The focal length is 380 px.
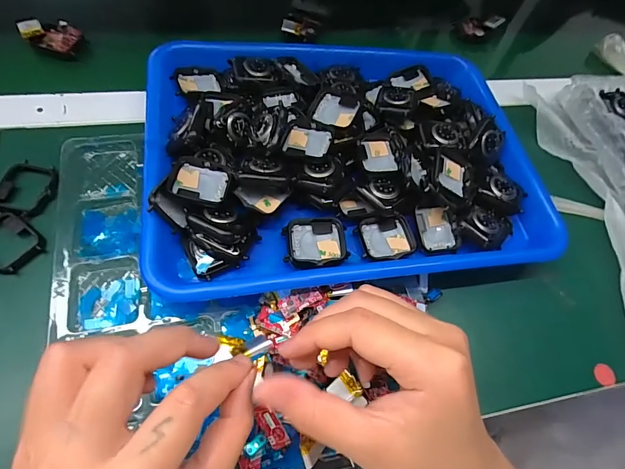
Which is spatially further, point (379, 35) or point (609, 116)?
point (379, 35)

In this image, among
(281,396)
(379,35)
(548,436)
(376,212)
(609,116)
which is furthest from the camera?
(379,35)

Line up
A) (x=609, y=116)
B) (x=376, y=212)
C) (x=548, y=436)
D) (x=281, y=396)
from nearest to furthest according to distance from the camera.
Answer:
1. (x=281, y=396)
2. (x=376, y=212)
3. (x=609, y=116)
4. (x=548, y=436)

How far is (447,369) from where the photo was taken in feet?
0.51

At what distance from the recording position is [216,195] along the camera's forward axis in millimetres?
277

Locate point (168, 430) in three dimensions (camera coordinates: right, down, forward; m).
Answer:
(-0.051, 0.070, 0.136)

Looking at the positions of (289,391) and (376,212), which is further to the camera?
(376,212)

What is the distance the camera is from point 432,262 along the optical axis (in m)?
0.30

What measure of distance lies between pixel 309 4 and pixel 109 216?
0.71 meters

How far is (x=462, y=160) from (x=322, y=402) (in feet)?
0.80

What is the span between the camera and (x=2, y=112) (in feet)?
1.10

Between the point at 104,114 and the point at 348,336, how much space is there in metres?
0.33

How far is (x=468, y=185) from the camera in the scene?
316 mm

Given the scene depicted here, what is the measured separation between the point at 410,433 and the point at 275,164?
0.649 feet

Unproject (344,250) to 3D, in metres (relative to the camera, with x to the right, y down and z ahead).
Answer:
(0.024, 0.012, 0.283)

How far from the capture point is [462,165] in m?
0.32

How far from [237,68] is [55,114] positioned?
0.17 m

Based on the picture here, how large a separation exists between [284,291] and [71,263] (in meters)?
0.15

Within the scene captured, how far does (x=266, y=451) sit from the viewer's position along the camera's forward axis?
24.0 centimetres

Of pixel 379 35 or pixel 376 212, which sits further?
pixel 379 35

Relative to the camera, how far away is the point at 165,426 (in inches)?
5.40

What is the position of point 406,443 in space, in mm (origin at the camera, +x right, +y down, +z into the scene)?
(41, 91, 166)

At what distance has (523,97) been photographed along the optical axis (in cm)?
42.7
